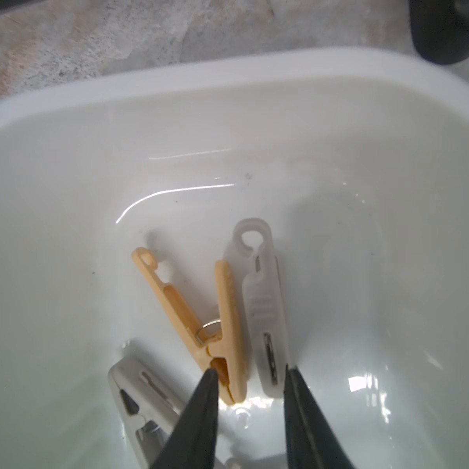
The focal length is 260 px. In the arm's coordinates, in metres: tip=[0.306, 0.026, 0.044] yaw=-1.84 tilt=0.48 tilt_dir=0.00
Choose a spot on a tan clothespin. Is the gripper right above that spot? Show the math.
Tan clothespin: at (232, 344)
Spot straight below the gripper: (263, 366)
Error right in the image ~ -0.014 m
Error up in the image ~ 0.007 m
Image right, in the arm's axes = (cos(yaw), sin(yaw)) = (cos(-1.84), sin(-1.84)) = (-0.266, -0.964)
Image up, in the arm's axes = (-sin(yaw), cos(yaw)) = (0.964, -0.266)
Move = error right * image right + error up * image up = -0.014 * (-0.266, -0.964) + 0.007 * (0.964, -0.266) = (0.010, 0.012) m
Target = tip + move = (0.306, 0.026) + (0.010, 0.012) = (0.316, 0.038) m
Length of the move = sqrt(0.010**2 + 0.012**2) = 0.016 m
Lined up (within 0.02 m)? 0.016 < 0.02, so yes
